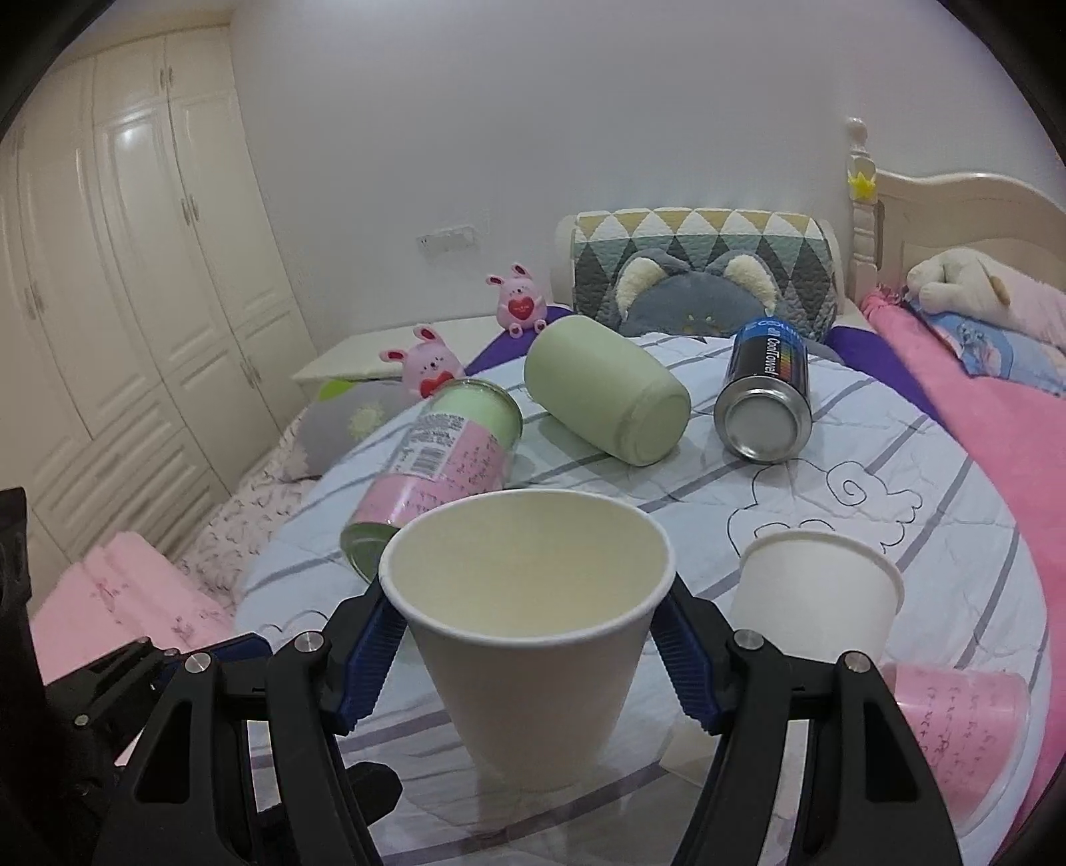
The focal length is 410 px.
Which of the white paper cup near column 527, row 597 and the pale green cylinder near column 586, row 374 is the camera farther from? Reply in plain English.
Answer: the pale green cylinder
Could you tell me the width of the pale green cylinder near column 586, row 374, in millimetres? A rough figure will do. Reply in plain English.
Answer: About 70 millimeters.
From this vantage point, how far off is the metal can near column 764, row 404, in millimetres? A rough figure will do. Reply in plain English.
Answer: 209 millimeters.
